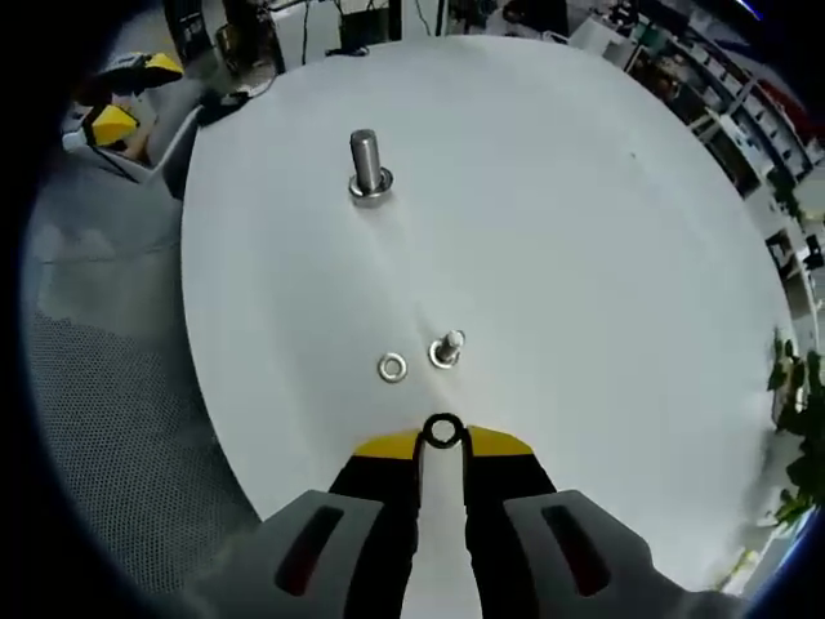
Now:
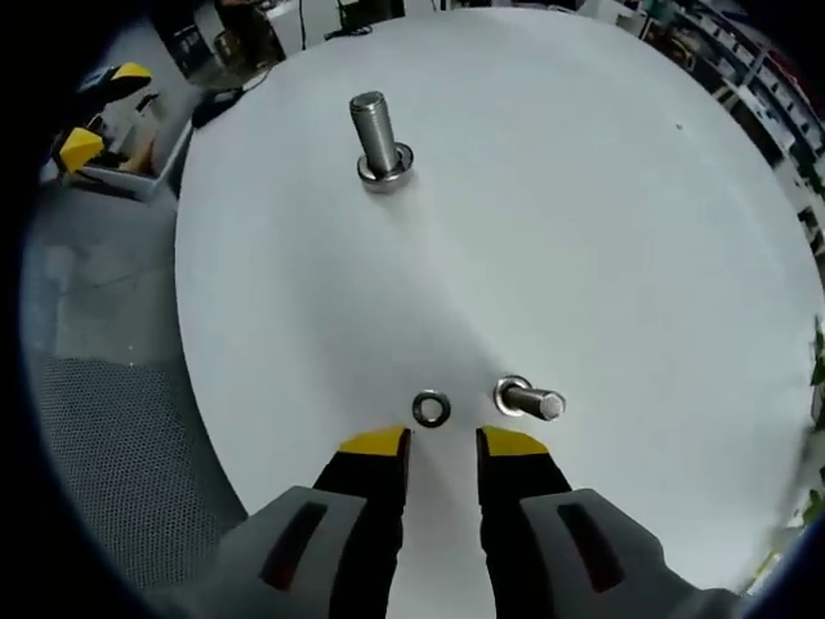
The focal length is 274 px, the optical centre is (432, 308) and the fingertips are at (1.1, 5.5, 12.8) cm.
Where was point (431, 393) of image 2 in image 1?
[393, 356]
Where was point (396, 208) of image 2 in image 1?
[377, 220]
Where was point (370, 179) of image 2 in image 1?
[358, 195]
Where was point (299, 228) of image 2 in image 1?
[298, 229]
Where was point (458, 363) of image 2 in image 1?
[420, 347]
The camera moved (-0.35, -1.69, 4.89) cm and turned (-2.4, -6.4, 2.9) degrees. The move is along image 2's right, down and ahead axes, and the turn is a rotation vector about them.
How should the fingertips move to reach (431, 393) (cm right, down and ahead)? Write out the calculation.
In image 1: (393, 356)
Lens distortion: small
Without the rotation = (393, 356) rotated by (2.4, 6.4, -2.9) degrees = (426, 345)
Disparity in y = 345 − 393 = -48 px
Pixels from centre = 345 − 308 = 37 px
Depth = (focal length × move down − pixels from centre × move ahead) ÷ disparity = (274 × (-1.69) − 37 × 4.89) ÷ (-48) = (-463.06 − 180.93) ÷ (-48) = -643.99 ÷ (-48) = 13.4 cm
Right of the camera ≈ -0.1 cm
Down from the camera ≈ 4.3 cm
Offset = (right, down, depth) − fingertips = (-0.1, 4.3, 13.4) − (1.1, 5.5, 12.8) = (-1.2, -1.2, 0.6) cm
If I closed now, would that point be between the fingertips? maybe
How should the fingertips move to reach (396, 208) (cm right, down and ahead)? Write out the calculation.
In image 1: (377, 220)
Lens distortion: small
Without the rotation = (377, 220) rotated by (2.4, 6.4, -2.9) degrees = (403, 211)
Disparity in x = 403 − 396 = 7 px, too small to triangulate
Depth ≈ 16.0 cm
Right of the camera ≈ -2.3 cm
Down from the camera ≈ -6.2 cm
Offset = (right, down, depth) − fingertips = (-2.3, -6.2, 16.0) − (1.1, 5.5, 12.8) = (-3.4, -11.7, 3.2) cm
If I closed now, would that point be between the fingertips? no
